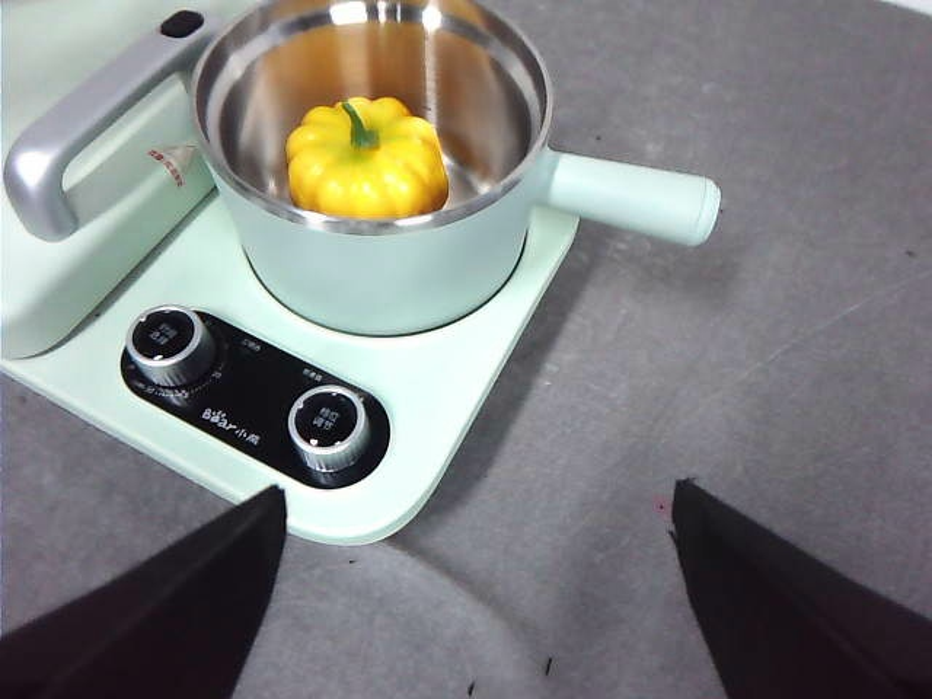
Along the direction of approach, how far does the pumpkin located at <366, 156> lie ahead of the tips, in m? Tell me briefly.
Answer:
Roughly 0.224 m ahead of the tips.
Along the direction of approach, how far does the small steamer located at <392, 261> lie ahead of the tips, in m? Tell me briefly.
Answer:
Roughly 0.163 m ahead of the tips.
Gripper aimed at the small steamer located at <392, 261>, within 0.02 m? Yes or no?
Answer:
no
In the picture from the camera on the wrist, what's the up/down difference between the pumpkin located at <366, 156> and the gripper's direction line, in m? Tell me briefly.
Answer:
I'd say 0.043 m up.
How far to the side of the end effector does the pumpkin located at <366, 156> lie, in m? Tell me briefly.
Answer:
Approximately 0.054 m left.
